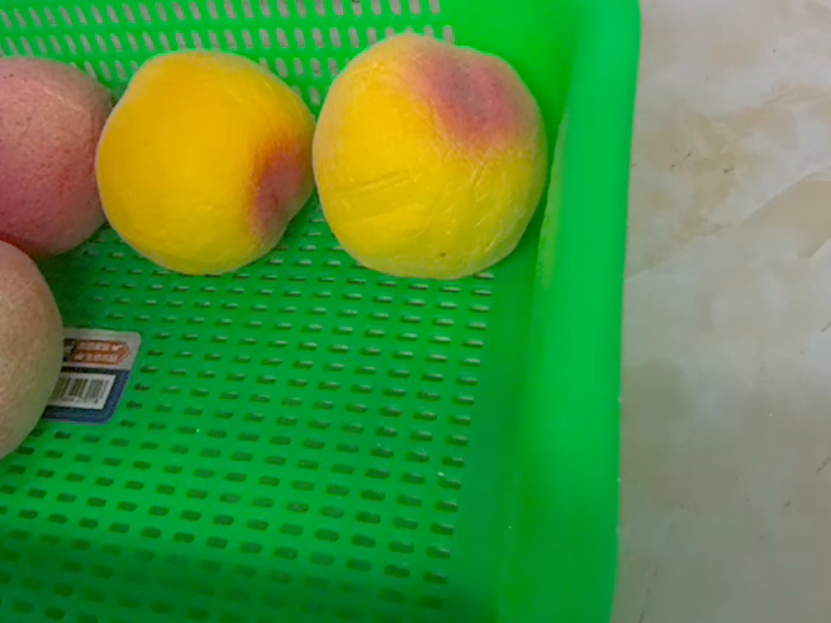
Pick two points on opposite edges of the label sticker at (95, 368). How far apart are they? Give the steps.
Real span ≈ 3.3 cm
Edges: (82, 423), (105, 331)
Span in pixels = √((105 − 82)² + (423 − 331)²) = 95 px
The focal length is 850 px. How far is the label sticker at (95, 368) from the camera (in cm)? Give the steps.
Distance = focal length × real span / span in pixels = 850 × 3.3 / 95 = 29.5 cm
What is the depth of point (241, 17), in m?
0.33
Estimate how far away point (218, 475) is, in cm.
28.6
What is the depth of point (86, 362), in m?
0.32
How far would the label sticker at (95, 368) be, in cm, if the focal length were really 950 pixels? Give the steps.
Distance = focal length × real span / span in pixels = 950 × 3.3 / 95 = 33.0 cm
